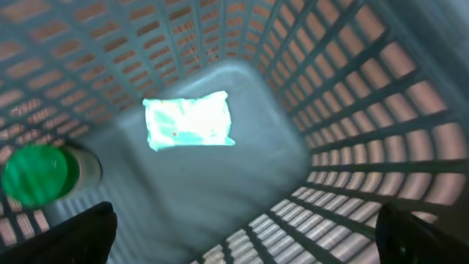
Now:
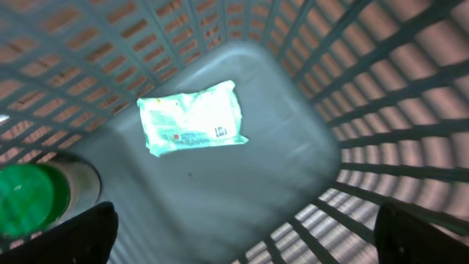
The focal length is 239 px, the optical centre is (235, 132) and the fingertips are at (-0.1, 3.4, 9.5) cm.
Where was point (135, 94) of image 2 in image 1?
[142, 96]
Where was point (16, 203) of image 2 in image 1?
[32, 177]
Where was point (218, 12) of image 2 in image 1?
[219, 35]
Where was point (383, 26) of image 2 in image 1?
[340, 58]
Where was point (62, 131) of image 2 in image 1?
[75, 121]
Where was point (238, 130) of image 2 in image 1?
[227, 134]
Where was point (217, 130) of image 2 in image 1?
[210, 132]
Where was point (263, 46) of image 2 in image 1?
[253, 66]
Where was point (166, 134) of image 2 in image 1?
[166, 131]
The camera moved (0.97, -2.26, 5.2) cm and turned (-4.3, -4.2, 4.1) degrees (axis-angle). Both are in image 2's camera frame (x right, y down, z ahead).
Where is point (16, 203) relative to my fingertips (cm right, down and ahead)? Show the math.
In image 1: (32, 177)
Lens distortion: small
With the camera's turn undone = (32, 177) rotated by (4.3, 4.2, -4.1) degrees = (66, 169)
Disparity in x = 66 - 16 = 50 px
Pixels from centre = 66 - 235 = -169 px
Depth = (focal length · move right - pixels from centre · move ahead) / disparity = (239 · 0.97 - (-169) · 5.2) / 50 = (231.83 - (-878.8)) / 50 = 1110.63 / 50 = 22.2 cm
Right of the camera ≈ -20.6 cm
Down from the camera ≈ 6.6 cm
From the fingertips = (right, down, depth) - fingertips = (-20.6, 6.6, 22.2) - (-0.1, 3.4, 9.5) = (-20.5, 3.2, 12.7) cm
Is that point where the fingertips would close? no
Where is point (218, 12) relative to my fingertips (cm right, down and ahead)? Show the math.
In image 1: (219, 35)
Lens distortion: small
With the camera's turn undone = (219, 35) rotated by (4.3, 4.2, -4.1) degrees = (229, 15)
Disparity in x = 229 - 218 = 11 px
Pixels from centre = 229 - 235 = -6 px
Depth = (focal length · move right - pixels from centre · move ahead) / disparity = (239 · 0.97 - (-6) · 5.2) / 11 = (231.83 - (-31.2)) / 11 = 263.03 / 11 = 23.9 cm
Right of the camera = (x - centre x) · depth / focal length = (218 - 235) · 23.9 / 239 = -1.7 cm
Down from the camera = (y - centre y) · depth / focal length = (12 - 132) · 23.9 / 239 = -12.0 cm
From the fingertips = (right, down, depth) - fingertips = (-1.7, -12.0, 23.9) - (-0.1, 3.4, 9.5) = (-1.6, -15.4, 14.4) cm
Is that point where the fingertips would close? no
